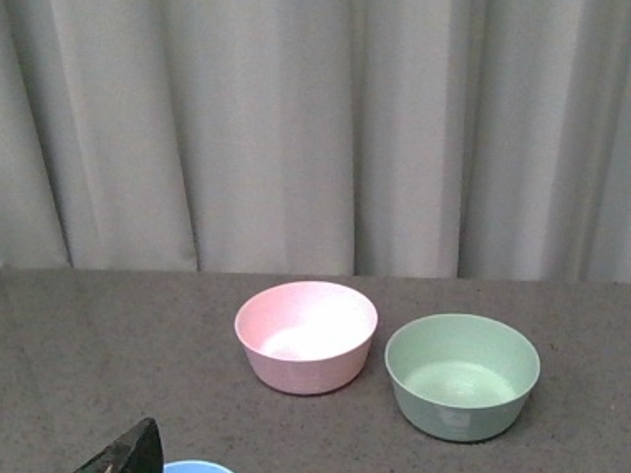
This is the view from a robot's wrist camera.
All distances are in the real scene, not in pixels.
direct distance the spot at (549,414)–the spot at (522,35)	35 centimeters
the spot at (522,35) distance from viewpoint	62 centimeters
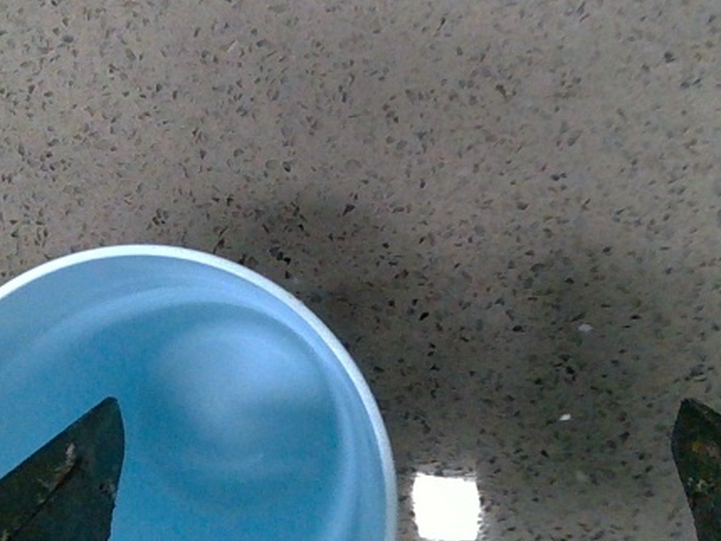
direct distance the spot at (557,103)–the spot at (585,249)	4 centimeters
the spot at (585,249) distance from viewpoint	18 centimeters
